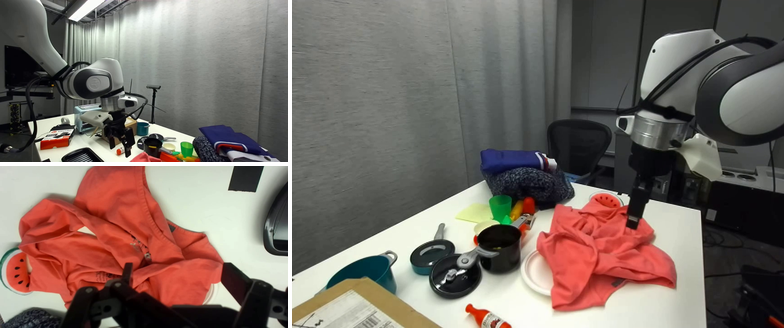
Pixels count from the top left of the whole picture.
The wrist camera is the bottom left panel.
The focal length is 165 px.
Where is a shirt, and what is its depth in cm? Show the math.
Pixel: (116, 195)
Edges: (21, 238), (205, 234)
Size in the image = √((205 - 21)² + (238 - 234)²) = 184 px
Actual size ≈ 37.7 cm
Distance from the camera = focal length · actual size / size in the image = 165 · 37.7 / 184 = 33.8 cm
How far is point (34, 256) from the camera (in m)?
0.377
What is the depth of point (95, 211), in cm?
34.0
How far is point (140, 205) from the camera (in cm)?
31.3
